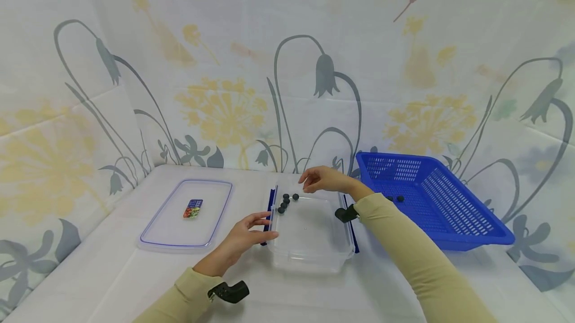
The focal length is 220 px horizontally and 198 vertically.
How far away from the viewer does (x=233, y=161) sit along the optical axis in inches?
29.57

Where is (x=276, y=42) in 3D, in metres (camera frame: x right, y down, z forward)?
(-0.020, -0.301, 0.494)

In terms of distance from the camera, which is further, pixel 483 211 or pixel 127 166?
pixel 127 166

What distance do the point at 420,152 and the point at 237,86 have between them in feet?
2.023

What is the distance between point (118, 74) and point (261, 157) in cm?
45.2

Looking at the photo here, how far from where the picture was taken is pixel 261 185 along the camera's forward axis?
0.688m

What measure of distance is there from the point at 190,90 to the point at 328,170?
1.430 feet

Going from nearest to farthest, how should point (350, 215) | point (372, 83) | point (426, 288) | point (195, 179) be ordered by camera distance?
1. point (426, 288)
2. point (350, 215)
3. point (372, 83)
4. point (195, 179)

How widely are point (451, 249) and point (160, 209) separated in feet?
2.419

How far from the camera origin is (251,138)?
0.681m

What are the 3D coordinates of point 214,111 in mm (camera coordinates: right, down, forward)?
(-203, -161, 627)

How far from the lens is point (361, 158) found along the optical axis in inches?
27.13

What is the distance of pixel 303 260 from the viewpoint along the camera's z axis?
0.488 m

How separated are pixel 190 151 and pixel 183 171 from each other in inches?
3.36

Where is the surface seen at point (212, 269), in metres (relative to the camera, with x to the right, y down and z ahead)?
(-0.122, 0.202, 0.369)

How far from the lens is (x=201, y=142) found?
70.2cm

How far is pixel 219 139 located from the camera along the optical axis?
0.694m

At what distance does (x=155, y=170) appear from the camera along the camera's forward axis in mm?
749

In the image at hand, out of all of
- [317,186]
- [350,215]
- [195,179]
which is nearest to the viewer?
[350,215]

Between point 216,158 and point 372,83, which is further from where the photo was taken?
point 216,158

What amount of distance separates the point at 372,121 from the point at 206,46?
492mm

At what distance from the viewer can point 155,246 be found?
49.2 centimetres

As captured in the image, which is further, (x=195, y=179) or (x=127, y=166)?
(x=195, y=179)
